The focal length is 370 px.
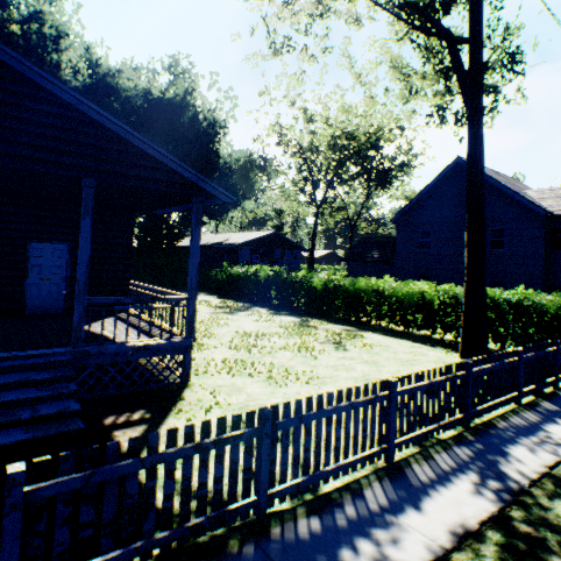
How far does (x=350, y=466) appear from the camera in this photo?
5663 mm

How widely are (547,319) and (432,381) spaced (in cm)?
1080

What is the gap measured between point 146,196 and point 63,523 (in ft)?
23.9

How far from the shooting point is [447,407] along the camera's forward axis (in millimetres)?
7497

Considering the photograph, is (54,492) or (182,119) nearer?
(54,492)

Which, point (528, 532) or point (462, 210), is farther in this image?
point (462, 210)

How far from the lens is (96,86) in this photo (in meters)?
34.0

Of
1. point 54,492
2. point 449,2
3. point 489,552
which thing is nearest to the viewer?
point 54,492

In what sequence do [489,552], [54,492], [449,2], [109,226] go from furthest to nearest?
[449,2] > [109,226] > [489,552] > [54,492]

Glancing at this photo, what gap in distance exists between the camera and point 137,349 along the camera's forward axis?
8.15 m

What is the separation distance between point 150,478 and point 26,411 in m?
3.62

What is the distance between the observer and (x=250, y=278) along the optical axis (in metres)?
26.9

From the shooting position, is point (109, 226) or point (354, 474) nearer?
point (354, 474)

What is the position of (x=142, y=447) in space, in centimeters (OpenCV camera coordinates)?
(-220, 260, 596)

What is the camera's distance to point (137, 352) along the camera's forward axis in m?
8.19

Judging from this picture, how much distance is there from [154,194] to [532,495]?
8.70 meters

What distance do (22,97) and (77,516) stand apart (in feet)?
22.3

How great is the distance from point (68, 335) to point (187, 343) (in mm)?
2866

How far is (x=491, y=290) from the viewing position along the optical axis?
1516 cm

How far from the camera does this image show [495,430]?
7692mm

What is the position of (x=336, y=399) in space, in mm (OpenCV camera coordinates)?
(746, 1623, 5445)

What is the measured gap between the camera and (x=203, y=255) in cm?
5135

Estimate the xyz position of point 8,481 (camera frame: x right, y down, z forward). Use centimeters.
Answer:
(-212, 154, 287)
